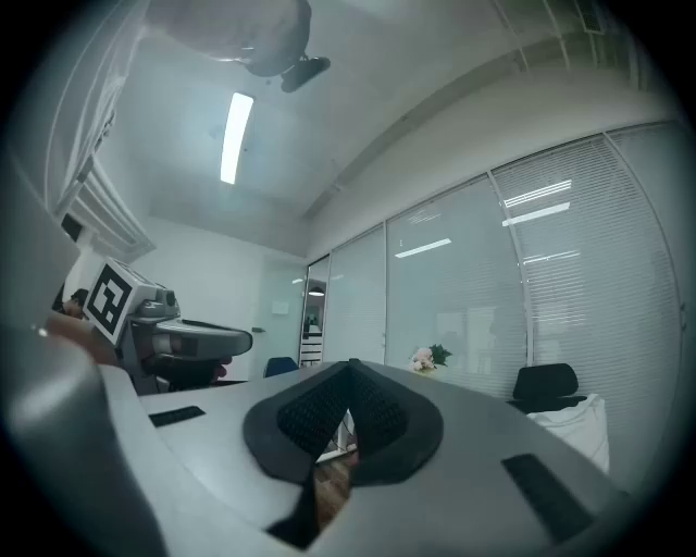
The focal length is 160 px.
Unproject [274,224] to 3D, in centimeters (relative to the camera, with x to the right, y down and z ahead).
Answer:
(-143.8, -101.8, 292.3)

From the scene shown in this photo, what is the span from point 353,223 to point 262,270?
1.72 m

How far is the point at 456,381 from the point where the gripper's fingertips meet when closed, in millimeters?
1185

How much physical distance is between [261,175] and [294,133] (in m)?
0.96

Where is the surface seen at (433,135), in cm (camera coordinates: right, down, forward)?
(91.3, -154.8, 134.1)

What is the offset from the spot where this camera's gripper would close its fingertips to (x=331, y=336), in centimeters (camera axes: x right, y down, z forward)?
(-22.5, 69.9, 190.4)

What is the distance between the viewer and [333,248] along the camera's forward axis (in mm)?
2394

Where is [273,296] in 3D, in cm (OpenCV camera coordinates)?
(-128.9, 32.1, 263.7)

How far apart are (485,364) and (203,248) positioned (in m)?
3.54

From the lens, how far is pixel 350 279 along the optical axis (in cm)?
195.8

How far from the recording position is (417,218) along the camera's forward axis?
4.539ft

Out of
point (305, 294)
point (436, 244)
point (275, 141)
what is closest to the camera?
point (436, 244)

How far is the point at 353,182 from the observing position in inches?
94.52

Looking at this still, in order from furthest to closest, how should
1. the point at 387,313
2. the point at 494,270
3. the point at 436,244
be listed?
the point at 387,313
the point at 436,244
the point at 494,270

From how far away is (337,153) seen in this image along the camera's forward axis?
74.62 inches

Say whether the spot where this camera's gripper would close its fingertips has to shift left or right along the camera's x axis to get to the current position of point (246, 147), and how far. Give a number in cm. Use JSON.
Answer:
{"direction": "left", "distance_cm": 141.3}

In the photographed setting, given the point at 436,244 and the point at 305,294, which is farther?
the point at 305,294

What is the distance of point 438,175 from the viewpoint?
1.25m

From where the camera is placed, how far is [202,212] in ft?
6.99

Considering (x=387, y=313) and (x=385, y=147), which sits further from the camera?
(x=385, y=147)

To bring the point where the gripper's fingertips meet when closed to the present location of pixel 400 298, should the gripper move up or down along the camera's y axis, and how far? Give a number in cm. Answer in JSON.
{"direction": "down", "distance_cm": 12.7}

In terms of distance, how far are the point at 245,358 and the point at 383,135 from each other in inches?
147.57

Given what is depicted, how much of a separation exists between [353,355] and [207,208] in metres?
3.24

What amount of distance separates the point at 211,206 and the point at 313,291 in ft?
7.83

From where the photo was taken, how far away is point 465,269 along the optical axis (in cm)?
97.7

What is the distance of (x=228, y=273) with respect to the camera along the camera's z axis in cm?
227.7

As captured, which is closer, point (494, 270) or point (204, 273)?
point (494, 270)
